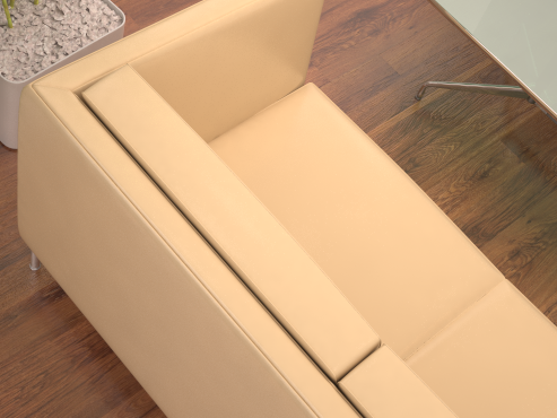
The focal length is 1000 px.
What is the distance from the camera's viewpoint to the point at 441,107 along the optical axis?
340 cm

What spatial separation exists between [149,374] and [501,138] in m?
1.61

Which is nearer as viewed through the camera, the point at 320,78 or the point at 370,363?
the point at 370,363

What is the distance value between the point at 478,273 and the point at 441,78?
1.12 meters

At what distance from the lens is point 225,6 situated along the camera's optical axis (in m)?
2.32

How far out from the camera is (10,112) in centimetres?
278

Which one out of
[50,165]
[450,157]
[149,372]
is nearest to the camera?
[50,165]

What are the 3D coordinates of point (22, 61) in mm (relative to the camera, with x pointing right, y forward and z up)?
(-707, 2763, 406)

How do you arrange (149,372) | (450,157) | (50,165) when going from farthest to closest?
1. (450,157)
2. (149,372)
3. (50,165)

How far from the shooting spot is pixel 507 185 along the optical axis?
3.27 m

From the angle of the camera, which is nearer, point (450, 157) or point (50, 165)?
point (50, 165)

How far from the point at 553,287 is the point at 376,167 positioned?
0.82 m

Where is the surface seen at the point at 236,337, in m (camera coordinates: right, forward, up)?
(-0.08, 1.89, -0.24)

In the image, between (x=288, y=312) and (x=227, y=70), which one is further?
(x=227, y=70)

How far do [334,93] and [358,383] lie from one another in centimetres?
165

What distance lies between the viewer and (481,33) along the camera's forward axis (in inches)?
111

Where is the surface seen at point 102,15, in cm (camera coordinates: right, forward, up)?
(-51, 290, 56)

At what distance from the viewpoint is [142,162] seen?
6.62ft

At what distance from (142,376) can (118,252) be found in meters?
0.41

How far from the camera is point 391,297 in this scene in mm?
2438

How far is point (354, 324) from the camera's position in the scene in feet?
6.19

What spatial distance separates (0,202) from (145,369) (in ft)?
2.56

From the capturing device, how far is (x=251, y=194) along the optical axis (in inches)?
78.5
